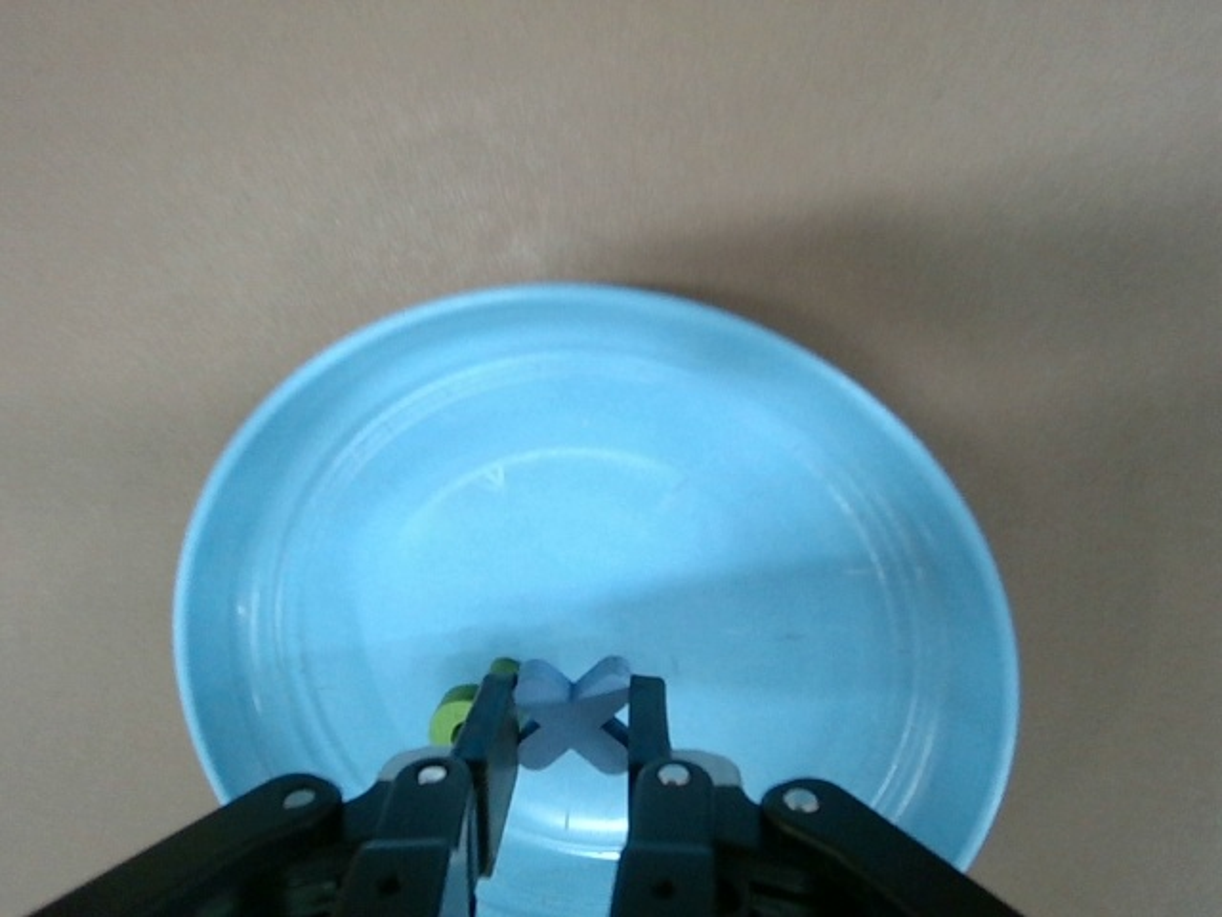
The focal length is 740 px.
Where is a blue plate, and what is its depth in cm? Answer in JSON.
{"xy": [566, 476], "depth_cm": 18.2}
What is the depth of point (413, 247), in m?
0.175
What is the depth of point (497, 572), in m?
0.192
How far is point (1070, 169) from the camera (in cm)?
15.4
